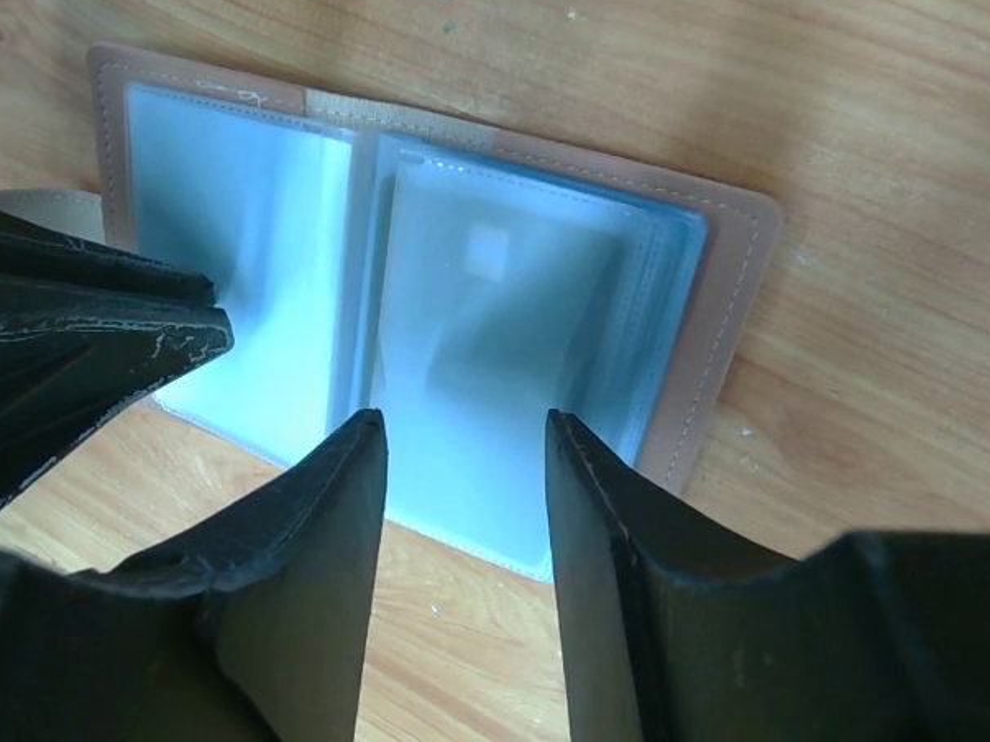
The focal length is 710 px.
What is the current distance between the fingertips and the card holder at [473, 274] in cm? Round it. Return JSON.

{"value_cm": 4}

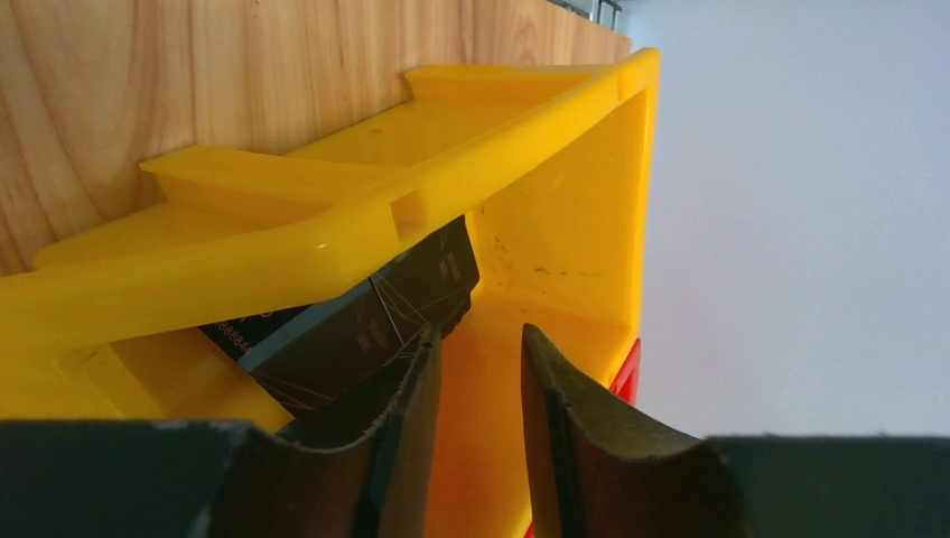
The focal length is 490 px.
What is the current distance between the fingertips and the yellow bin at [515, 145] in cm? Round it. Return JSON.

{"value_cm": 7}

